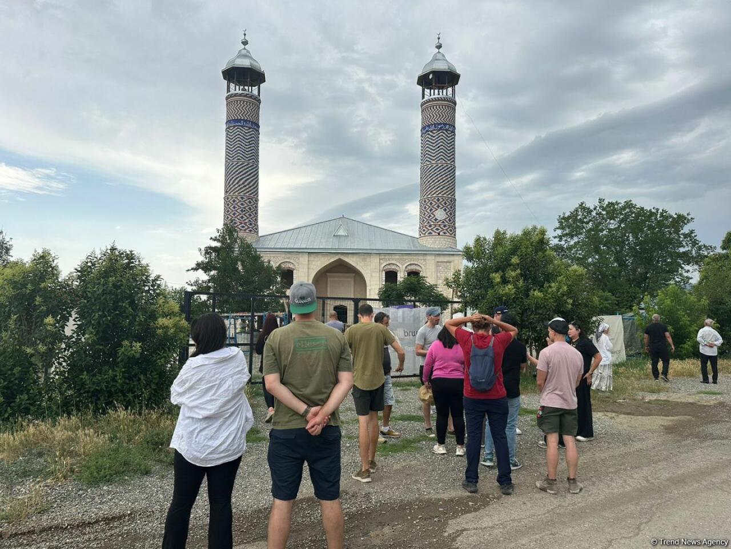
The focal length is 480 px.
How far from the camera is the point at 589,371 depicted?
564cm

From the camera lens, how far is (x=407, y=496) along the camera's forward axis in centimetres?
409

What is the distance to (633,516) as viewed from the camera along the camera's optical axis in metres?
3.63

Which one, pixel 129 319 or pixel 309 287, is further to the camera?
pixel 129 319

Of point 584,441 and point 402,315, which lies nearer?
point 584,441

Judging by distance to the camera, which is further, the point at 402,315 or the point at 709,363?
the point at 709,363

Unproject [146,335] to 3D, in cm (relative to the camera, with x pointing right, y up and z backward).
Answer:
(-294, -82, -648)

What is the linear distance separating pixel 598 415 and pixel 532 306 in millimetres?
3821

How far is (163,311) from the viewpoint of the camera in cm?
668

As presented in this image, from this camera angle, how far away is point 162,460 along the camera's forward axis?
499cm

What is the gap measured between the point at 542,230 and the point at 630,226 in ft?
88.6

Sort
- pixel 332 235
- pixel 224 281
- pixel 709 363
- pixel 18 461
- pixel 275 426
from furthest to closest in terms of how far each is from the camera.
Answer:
pixel 332 235 > pixel 224 281 > pixel 709 363 > pixel 18 461 > pixel 275 426

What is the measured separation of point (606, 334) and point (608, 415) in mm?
2756

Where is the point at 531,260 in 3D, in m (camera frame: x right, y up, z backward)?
(4.01, 0.34, -11.66)

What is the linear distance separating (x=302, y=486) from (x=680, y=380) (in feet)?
35.1

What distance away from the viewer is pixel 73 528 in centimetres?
359

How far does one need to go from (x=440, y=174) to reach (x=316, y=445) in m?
32.6

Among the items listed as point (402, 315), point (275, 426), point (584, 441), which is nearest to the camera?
point (275, 426)

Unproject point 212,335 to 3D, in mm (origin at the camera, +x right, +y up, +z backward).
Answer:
(-876, -349, -2766)

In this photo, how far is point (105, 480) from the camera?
4.44 metres

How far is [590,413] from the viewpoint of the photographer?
5.95m

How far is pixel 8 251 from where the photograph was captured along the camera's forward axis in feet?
84.3

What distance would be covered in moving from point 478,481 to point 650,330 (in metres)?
8.76
